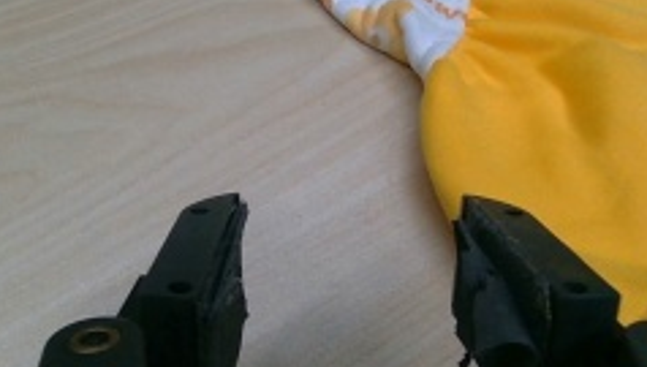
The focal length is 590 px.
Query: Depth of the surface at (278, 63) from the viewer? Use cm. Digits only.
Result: 16.6
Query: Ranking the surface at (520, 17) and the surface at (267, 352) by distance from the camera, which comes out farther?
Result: surface at (520, 17)
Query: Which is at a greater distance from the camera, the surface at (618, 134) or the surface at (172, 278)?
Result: surface at (618, 134)
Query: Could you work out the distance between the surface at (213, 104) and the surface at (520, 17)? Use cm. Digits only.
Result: 9.1
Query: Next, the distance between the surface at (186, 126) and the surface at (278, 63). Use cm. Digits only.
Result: 3.3
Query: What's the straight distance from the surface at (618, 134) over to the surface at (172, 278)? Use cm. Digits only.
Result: 11.7
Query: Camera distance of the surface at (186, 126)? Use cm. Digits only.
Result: 15.0
